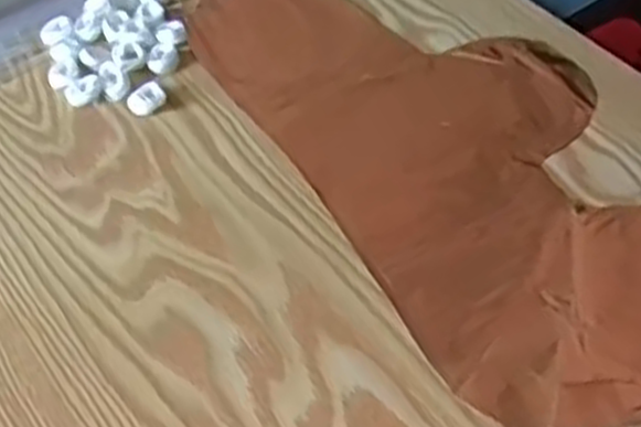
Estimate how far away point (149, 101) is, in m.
0.52
